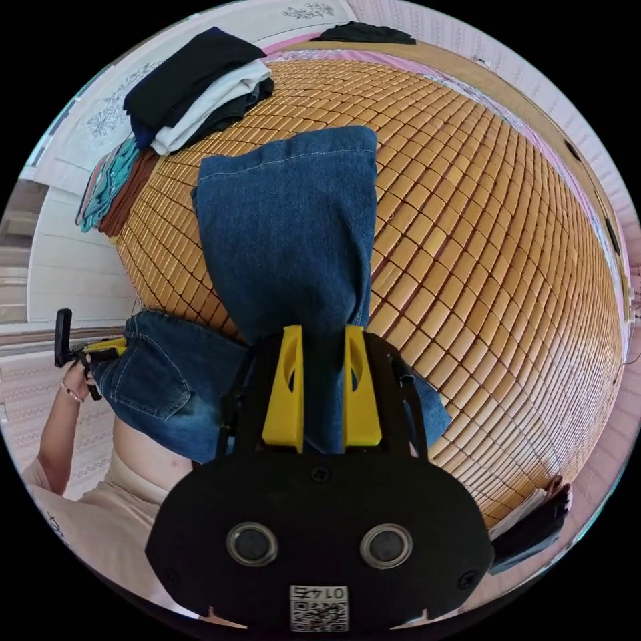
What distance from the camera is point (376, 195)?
0.528 feet

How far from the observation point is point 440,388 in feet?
0.527
